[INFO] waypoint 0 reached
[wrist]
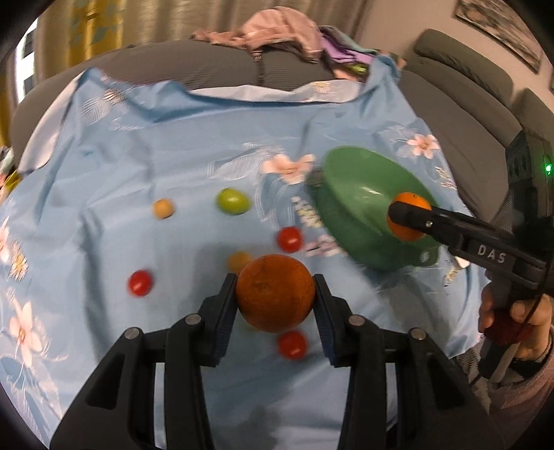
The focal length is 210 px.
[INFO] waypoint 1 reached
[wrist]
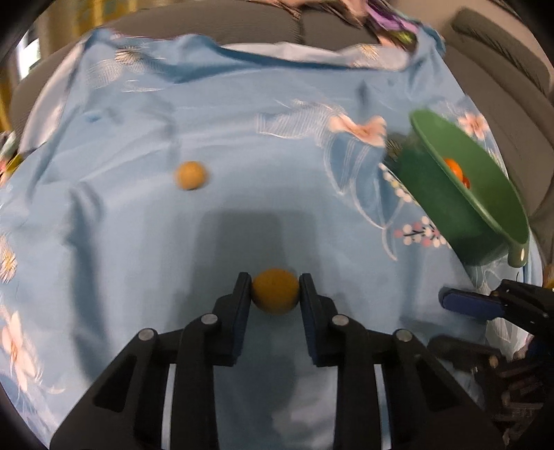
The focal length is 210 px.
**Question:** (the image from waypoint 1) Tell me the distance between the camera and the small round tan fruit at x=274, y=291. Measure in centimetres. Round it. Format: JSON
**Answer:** {"value_cm": 10}

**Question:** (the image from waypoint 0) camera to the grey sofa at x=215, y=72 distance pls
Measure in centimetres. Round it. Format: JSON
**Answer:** {"value_cm": 42}

